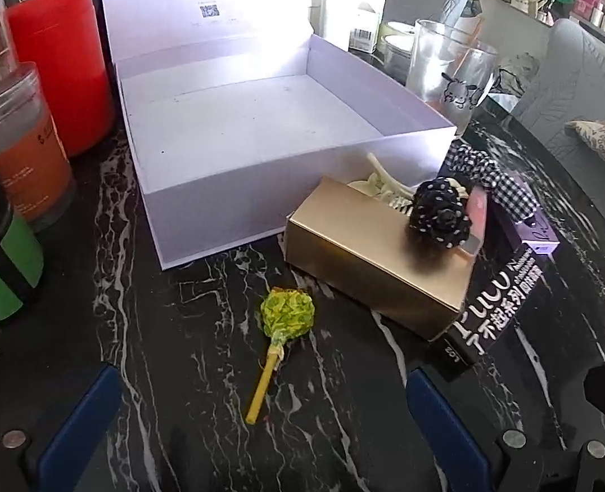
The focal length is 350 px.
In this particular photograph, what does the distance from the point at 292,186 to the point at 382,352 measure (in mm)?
106

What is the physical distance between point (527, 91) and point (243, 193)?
662 millimetres

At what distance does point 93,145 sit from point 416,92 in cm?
30.8

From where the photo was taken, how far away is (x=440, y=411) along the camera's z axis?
8.5cm

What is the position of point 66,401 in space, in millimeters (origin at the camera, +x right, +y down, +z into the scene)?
(-62, 41, 69)

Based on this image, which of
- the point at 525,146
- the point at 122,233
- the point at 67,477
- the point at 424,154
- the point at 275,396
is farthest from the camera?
the point at 525,146

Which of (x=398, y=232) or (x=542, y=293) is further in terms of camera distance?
(x=542, y=293)

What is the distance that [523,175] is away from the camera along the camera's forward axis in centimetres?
31.7

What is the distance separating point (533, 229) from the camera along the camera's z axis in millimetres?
237

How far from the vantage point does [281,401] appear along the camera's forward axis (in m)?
0.154

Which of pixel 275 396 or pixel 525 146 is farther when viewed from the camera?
pixel 525 146

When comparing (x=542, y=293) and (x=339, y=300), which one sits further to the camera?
(x=542, y=293)

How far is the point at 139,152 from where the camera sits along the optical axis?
25.9 centimetres

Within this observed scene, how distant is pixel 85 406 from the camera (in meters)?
0.071

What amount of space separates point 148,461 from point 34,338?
0.101m

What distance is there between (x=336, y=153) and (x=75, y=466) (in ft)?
0.620

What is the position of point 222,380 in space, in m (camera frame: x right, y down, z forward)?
(-0.038, 0.066, 0.157)

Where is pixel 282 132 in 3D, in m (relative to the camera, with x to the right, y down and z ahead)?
(-0.016, -0.100, 0.293)

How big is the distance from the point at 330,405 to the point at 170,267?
11.9 centimetres

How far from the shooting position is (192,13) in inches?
11.65

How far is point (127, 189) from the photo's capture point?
23.5 cm

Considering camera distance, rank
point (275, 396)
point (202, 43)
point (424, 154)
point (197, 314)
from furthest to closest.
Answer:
point (202, 43) → point (424, 154) → point (197, 314) → point (275, 396)

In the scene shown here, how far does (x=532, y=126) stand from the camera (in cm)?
52.9
